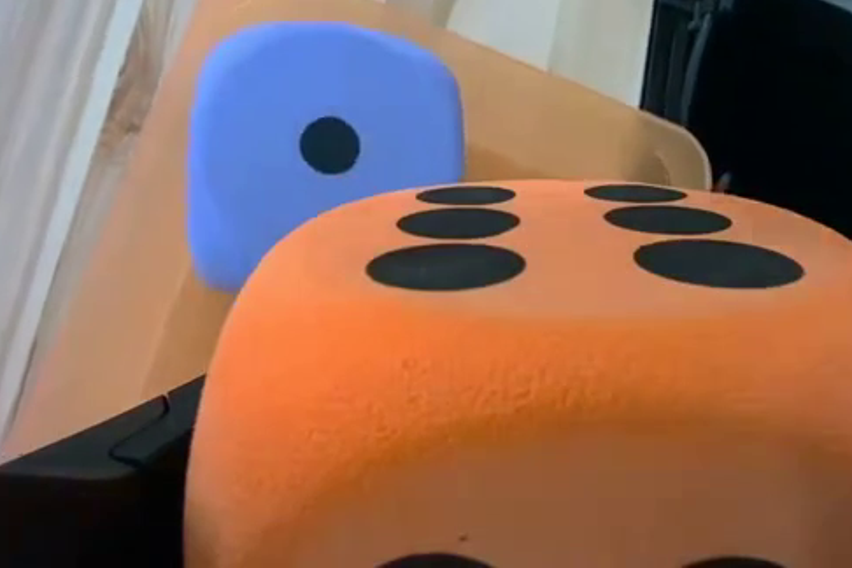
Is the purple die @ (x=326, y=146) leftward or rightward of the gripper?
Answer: To grasp the purple die @ (x=326, y=146), the jaws have to slide left.
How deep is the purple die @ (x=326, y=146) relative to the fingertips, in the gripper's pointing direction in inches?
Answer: Only counting the approach direction, the purple die @ (x=326, y=146) is forward of the fingertip plane by 3.0 inches.
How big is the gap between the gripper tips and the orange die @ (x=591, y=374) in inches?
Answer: The separation between the fingertips and the orange die @ (x=591, y=374) measures 2.0 inches.
